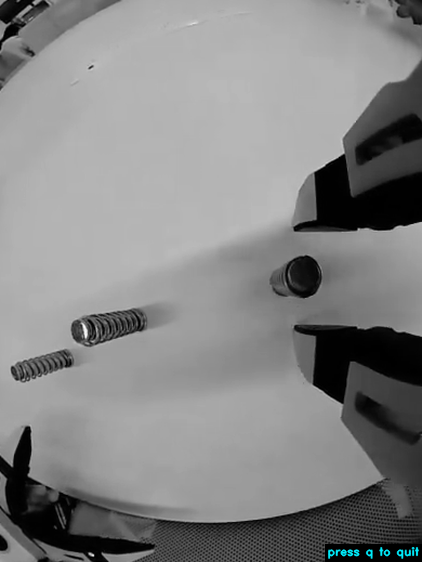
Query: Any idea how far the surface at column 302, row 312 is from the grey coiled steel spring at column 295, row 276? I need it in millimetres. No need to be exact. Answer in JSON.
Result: {"estimate_mm": 62}
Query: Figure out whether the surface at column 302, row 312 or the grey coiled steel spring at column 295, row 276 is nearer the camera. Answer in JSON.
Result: {"estimate": "grey coiled steel spring at column 295, row 276"}
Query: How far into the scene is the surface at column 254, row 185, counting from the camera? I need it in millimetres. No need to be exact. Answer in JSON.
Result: {"estimate_mm": 138}
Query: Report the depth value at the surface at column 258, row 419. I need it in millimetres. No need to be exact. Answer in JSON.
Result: {"estimate_mm": 129}
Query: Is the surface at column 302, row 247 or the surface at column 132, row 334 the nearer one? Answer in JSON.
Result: {"estimate": "surface at column 302, row 247"}
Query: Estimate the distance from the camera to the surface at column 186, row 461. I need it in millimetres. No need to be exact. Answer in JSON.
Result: {"estimate_mm": 137}
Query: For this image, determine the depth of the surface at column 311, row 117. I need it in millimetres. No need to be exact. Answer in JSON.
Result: {"estimate_mm": 131}
